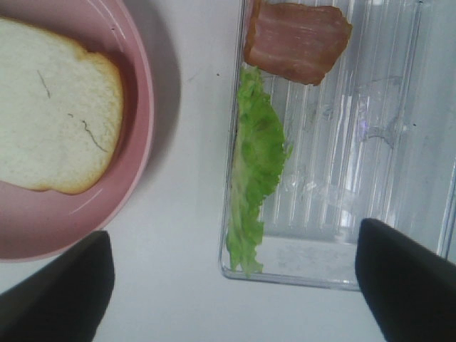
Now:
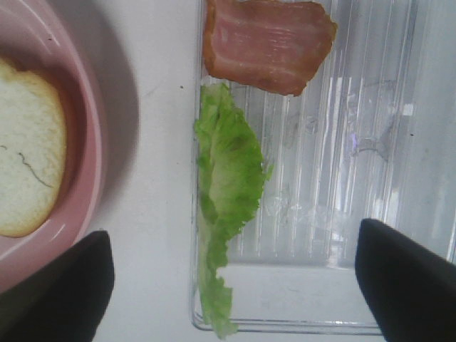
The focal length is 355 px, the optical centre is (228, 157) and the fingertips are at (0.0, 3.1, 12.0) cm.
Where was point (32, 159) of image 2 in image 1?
[93, 126]
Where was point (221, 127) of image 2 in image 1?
[252, 107]
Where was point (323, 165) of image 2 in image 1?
[336, 148]
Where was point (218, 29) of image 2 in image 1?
[253, 25]
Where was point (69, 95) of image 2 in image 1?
[126, 76]
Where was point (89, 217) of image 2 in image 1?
[136, 181]
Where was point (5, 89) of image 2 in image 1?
[76, 66]
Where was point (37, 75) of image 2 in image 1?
[103, 56]
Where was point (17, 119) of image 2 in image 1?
[84, 92]
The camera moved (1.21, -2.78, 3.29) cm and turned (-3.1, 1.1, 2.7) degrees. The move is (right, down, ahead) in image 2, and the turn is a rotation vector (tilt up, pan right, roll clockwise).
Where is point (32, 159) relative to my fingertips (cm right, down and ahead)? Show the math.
Match in image 1: (93, 126)
Lens distortion: small
With the camera's turn undone = (93, 126) rotated by (3.1, -1.1, -2.7) degrees = (83, 113)
Disparity in x = 83 - 32 = 51 px
Pixels from centre = 83 - 228 = -145 px
Depth = (focal length * move right - pixels from centre * move ahead) / disparity = (355 * 1.21 - (-145) * 3.29) / 51 = (429.55 - (-477.05)) / 51 = 906.6 / 51 = 17.8 cm
Right of the camera = (x - centre x) * depth / focal length = (32 - 228) * 17.8 / 355 = -9.8 cm
Down from the camera = (y - centre y) * depth / focal length = (159 - 157) * 17.8 / 355 = 0.1 cm
From the fingertips = (right, down, depth) - fingertips = (-9.8, 0.1, 17.8) - (0.0, 3.1, 12.0) = (-9.8, -3.0, 5.8) cm
Would closing now pinch that exact spot? no
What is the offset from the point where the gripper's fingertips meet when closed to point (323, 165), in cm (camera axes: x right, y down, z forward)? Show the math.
Match in image 1: (336, 148)
Lens distortion: small
With the camera's turn undone = (336, 148) rotated by (3.1, -1.1, -2.7) degrees = (328, 124)
Disparity in y = 124 - 165 = -41 px
Pixels from centre = 124 - 157 = -33 px
Depth = (focal length * move down - pixels from centre * move ahead) / disparity = (355 * (-2.78) - (-33) * 3.29) / (-41) = (-986.9 - (-108.57)) / (-41) = -878.33 / (-41) = 21.4 cm
Right of the camera = (x - centre x) * depth / focal length = (323 - 228) * 21.4 / 355 = 5.7 cm
Down from the camera = (y - centre y) * depth / focal length = (165 - 157) * 21.4 / 355 = 0.5 cm
From the fingertips = (right, down, depth) - fingertips = (5.7, 0.5, 21.4) - (0.0, 3.1, 12.0) = (5.7, -2.6, 9.4) cm
Would closing now pinch that exact spot? no
